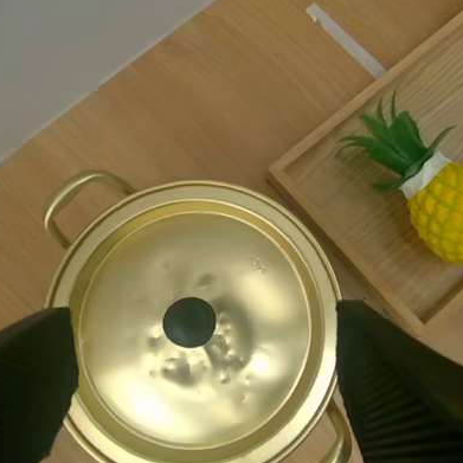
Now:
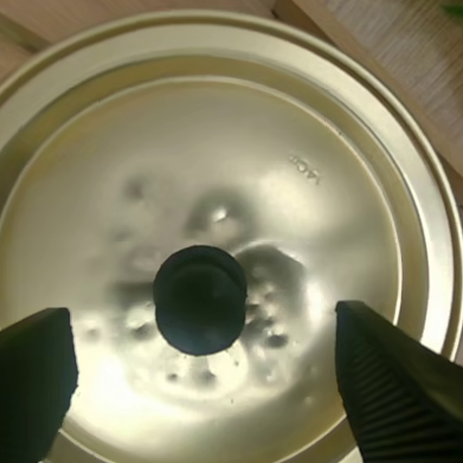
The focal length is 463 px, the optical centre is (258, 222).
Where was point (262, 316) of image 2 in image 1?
[222, 342]
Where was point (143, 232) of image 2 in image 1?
[166, 288]
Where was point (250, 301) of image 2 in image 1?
[217, 332]
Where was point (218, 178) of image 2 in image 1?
[209, 264]
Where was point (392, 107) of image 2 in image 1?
[307, 235]
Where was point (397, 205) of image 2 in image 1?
[307, 289]
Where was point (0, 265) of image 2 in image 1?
[89, 298]
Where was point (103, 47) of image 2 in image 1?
[161, 195]
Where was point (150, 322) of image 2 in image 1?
[161, 334]
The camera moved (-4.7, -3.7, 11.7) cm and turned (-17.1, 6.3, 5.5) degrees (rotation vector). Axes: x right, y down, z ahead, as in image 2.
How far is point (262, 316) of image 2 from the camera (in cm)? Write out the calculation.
Same point in image 1: (222, 342)
Lens distortion: small
With the camera's turn undone = (222, 342) rotated by (17.1, -6.3, -5.5) degrees = (177, 207)
Parallax in y = 207 − 316 = -109 px
Pixels from centre = 207 − 222 = -15 px
Depth = (focal length × move down − pixels from centre × move ahead) ÷ parallax = (463 × (-3.7) − (-15) × 11.7) ÷ (-109) = (-1713.1 − (-175.5)) ÷ (-109) = -1537.6 ÷ (-109) = 14.1 cm
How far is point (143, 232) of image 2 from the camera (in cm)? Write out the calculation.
Same point in image 1: (166, 288)
Lens distortion: small
With the camera's turn undone = (166, 288) rotated by (17.1, -6.3, -5.5) degrees = (112, 160)
Parallax in y = 160 − 232 = -72 px
Pixels from centre = 160 − 222 = -62 px
Depth = (focal length × move down − pixels from centre × move ahead) ÷ parallax = (463 × (-3.7) − (-62) × 11.7) ÷ (-72) = (-1713.1 − (-725.4)) ÷ (-72) = -987.7 ÷ (-72) = 13.7 cm
